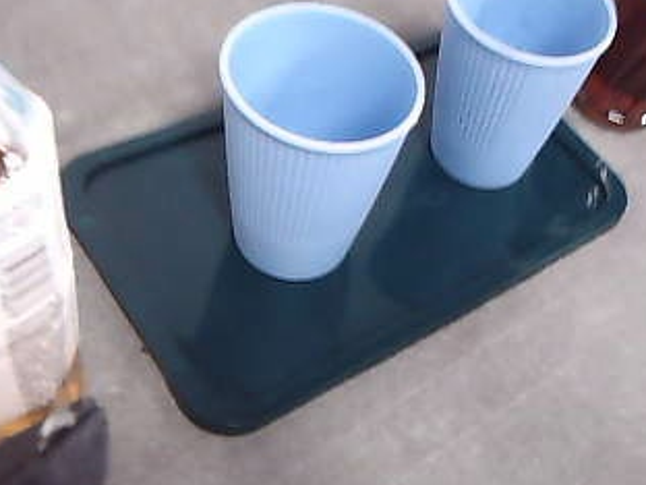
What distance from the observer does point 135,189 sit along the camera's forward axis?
46.9 cm

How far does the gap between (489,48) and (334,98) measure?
2.93 inches

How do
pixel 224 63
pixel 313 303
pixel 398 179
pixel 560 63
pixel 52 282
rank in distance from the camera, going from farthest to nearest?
pixel 398 179
pixel 313 303
pixel 560 63
pixel 224 63
pixel 52 282

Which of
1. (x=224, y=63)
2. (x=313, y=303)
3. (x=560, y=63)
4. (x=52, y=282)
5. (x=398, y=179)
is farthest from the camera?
(x=398, y=179)

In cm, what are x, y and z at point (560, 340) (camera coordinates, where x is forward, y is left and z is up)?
(45.6, -11.6, -4.9)

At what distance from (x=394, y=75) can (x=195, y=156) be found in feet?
0.425

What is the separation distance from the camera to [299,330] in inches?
17.12

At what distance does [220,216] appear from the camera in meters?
0.466

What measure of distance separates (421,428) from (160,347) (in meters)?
0.118

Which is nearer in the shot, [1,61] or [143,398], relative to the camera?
[143,398]

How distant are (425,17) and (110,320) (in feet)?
0.906

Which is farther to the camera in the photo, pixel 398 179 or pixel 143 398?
pixel 398 179

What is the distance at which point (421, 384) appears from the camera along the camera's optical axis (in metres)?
0.433

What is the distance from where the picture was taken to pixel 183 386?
41.1cm

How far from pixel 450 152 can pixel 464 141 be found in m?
0.017

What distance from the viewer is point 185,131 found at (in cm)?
49.1

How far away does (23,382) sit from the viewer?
1.109 feet

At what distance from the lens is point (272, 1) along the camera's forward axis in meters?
0.567

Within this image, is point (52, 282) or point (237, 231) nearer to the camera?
point (52, 282)

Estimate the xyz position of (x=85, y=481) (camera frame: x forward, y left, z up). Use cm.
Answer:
(12.3, 2.9, -2.9)

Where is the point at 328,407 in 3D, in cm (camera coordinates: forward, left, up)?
(42.2, -0.3, -7.2)

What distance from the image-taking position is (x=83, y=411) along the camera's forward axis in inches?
4.90

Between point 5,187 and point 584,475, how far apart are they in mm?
276
